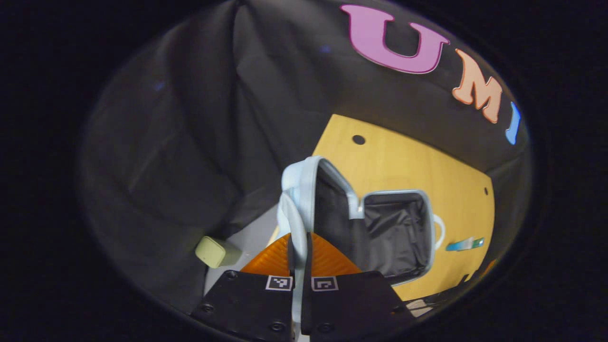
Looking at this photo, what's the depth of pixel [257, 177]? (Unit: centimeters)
Roughly 90.7 centimeters.
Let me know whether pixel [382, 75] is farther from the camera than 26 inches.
No
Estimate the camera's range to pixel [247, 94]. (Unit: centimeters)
About 56.9 centimeters from the camera.
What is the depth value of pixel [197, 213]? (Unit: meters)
Pixel [197, 213] sits about 0.553 meters away.
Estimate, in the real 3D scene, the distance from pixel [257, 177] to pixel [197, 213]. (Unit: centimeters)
That's roughly 44.6 centimeters.
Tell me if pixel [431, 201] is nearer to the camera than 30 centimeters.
No
